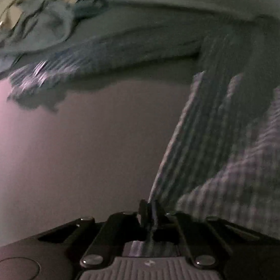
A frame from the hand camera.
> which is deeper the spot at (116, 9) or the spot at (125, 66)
The spot at (116, 9)
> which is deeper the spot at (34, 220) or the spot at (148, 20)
The spot at (148, 20)
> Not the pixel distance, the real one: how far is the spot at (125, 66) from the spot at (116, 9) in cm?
Approx. 34.1 cm
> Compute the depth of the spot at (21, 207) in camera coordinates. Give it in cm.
Approx. 18.4 cm
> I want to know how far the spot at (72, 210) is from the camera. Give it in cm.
Approx. 18.2 cm
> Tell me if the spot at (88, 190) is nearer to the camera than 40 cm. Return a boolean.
True
